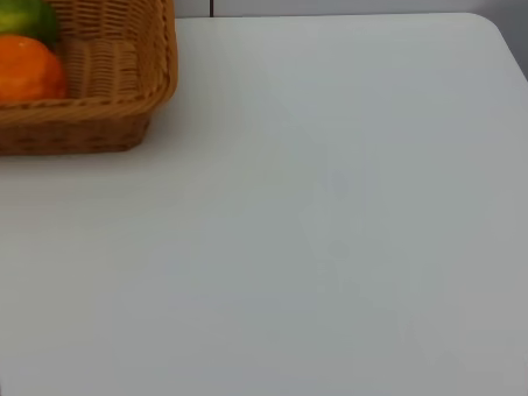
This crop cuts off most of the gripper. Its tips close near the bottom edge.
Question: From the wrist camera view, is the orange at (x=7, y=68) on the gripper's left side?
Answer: Yes.

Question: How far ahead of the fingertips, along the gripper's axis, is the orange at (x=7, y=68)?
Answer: 0.403 meters.

